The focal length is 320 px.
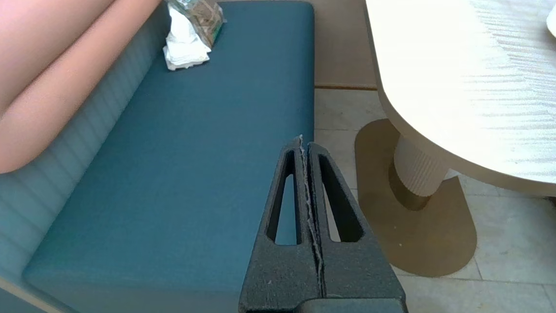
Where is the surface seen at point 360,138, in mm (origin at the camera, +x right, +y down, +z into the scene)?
(363, -81, 1396)

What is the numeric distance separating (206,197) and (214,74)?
469 millimetres

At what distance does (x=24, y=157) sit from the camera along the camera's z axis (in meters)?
0.537

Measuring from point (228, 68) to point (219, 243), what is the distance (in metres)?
0.604

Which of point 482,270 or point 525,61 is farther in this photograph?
point 482,270

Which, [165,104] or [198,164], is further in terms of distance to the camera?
[165,104]

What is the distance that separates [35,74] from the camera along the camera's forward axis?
1.811 feet

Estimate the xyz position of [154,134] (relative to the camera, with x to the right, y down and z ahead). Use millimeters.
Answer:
(-317, -57, 802)

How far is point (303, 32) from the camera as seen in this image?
1.164 metres

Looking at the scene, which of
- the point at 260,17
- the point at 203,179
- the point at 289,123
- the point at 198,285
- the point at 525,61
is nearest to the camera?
the point at 525,61

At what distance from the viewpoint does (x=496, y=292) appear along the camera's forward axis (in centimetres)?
96.2

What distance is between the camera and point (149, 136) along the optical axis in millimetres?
800

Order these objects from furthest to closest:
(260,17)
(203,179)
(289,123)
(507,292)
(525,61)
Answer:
(260,17)
(507,292)
(289,123)
(203,179)
(525,61)

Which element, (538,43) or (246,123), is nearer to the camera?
(538,43)

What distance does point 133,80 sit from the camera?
940mm

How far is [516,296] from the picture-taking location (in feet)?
3.131

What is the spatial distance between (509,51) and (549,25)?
0.248 ft

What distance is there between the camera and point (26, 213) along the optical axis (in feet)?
1.981

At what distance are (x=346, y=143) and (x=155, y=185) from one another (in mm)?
901

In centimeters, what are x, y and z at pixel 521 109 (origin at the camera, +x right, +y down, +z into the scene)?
(29.1, -5.6, 37.9)

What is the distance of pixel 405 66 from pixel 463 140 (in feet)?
0.481

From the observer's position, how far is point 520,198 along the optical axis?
1.176 m

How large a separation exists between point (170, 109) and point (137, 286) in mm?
478
